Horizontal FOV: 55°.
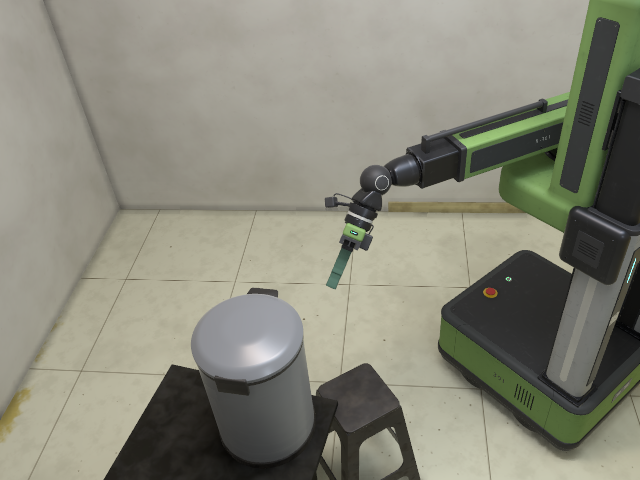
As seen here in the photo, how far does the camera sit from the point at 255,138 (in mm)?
2732

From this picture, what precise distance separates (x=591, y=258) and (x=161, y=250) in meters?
1.96

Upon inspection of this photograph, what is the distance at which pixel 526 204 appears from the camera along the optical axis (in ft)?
5.08

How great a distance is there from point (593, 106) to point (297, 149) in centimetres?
162.1

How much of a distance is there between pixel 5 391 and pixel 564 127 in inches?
81.08

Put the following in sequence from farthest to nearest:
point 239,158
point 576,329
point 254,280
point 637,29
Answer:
1. point 239,158
2. point 254,280
3. point 576,329
4. point 637,29

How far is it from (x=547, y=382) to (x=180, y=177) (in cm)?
189.2

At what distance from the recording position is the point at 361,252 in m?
2.72

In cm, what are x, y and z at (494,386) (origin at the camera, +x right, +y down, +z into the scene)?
(57.7, 48.4, 201.1)

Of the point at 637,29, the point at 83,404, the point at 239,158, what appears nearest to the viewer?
the point at 637,29

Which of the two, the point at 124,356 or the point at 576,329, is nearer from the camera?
the point at 576,329

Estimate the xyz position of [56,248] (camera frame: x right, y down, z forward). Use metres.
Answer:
(-1.097, 0.035, 2.532)

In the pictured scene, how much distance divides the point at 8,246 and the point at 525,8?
2.08 m

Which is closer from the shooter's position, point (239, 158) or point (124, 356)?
point (124, 356)

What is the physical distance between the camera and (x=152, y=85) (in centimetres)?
261.1

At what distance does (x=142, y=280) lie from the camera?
8.814 feet

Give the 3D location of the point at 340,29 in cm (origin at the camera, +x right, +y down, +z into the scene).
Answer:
(8.0, -81.7, 236.0)

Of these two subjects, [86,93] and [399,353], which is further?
[86,93]

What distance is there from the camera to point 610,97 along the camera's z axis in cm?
124.3

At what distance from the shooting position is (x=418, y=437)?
6.609ft

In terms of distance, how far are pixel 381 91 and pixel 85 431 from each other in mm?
1718

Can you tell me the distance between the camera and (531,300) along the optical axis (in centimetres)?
207.1

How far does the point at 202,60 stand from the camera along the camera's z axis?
2.51 meters
